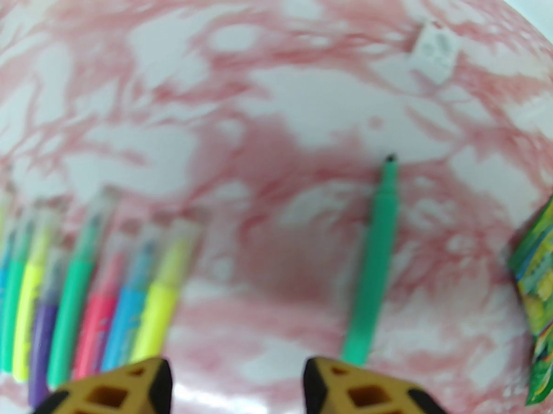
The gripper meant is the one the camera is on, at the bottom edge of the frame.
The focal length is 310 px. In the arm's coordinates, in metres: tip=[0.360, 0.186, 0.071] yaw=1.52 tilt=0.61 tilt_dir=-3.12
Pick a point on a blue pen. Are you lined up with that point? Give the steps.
Blue pen: pixel (132, 296)
Where the gripper would land, going straight down: (248, 331)
Offset right in the image ≈ -0.061 m
Offset up in the image ≈ 0.019 m
Image right, in the arm's axes = (cos(yaw), sin(yaw)) = (cos(1.52), sin(1.52)) = (0.051, 0.999)
Image up, in the arm's axes = (-sin(yaw), cos(yaw)) = (-0.999, 0.051)
Move = offset right · image right + offset up · image up = -0.061 · (0.051, 0.999) + 0.019 · (-0.999, 0.051) = (-0.022, -0.060) m
Target = tip + move = (0.360, 0.186) + (-0.022, -0.060) = (0.338, 0.126) m
Length of the move = √((-0.022)² + (-0.060)²) = 0.064 m
Lined up (within 0.02 m)? 0.064 ≥ 0.02, so no
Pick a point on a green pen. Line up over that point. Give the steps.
Green pen: pixel (385, 206)
Where the gripper would land, going straight down: (248, 331)
Offset right in the image ≈ 0.072 m
Offset up in the image ≈ 0.064 m
Image right, in the arm's axes = (cos(yaw), sin(yaw)) = (cos(1.52), sin(1.52)) = (0.051, 0.999)
Image up, in the arm's axes = (-sin(yaw), cos(yaw)) = (-0.999, 0.051)
Move = offset right · image right + offset up · image up = 0.072 · (0.051, 0.999) + 0.064 · (-0.999, 0.051) = (-0.060, 0.075) m
Target = tip + move = (0.360, 0.186) + (-0.060, 0.075) = (0.300, 0.261) m
Length of the move = √((-0.060)² + 0.075²) = 0.096 m
Lined up already (within 0.02 m)? 0.096 ≥ 0.02, so no
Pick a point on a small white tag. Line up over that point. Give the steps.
Small white tag: pixel (436, 50)
Where the gripper would land, going straight down: (248, 331)
Offset right in the image ≈ 0.132 m
Offset up in the image ≈ 0.172 m
Image right, in the arm's axes = (cos(yaw), sin(yaw)) = (cos(1.52), sin(1.52)) = (0.051, 0.999)
Image up, in the arm's axes = (-sin(yaw), cos(yaw)) = (-0.999, 0.051)
Move = offset right · image right + offset up · image up = 0.132 · (0.051, 0.999) + 0.172 · (-0.999, 0.051) = (-0.165, 0.141) m
Target = tip + move = (0.360, 0.186) + (-0.165, 0.141) = (0.195, 0.327) m
Length of the move = √((-0.165)² + 0.141²) = 0.217 m
Lined up already (within 0.02 m)? 0.217 ≥ 0.02, so no
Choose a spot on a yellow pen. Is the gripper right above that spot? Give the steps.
Yellow pen: pixel (160, 301)
Where the gripper would land, going straight down: (248, 331)
Offset right in the image ≈ -0.044 m
Offset up in the image ≈ 0.017 m
Image right, in the arm's axes = (cos(yaw), sin(yaw)) = (cos(1.52), sin(1.52)) = (0.051, 0.999)
Image up, in the arm's axes = (-sin(yaw), cos(yaw)) = (-0.999, 0.051)
Move = offset right · image right + offset up · image up = -0.044 · (0.051, 0.999) + 0.017 · (-0.999, 0.051) = (-0.019, -0.043) m
Target = tip + move = (0.360, 0.186) + (-0.019, -0.043) = (0.341, 0.143) m
Length of the move = √((-0.019)² + (-0.043)²) = 0.047 m
Lined up (within 0.02 m)? 0.047 ≥ 0.02, so no
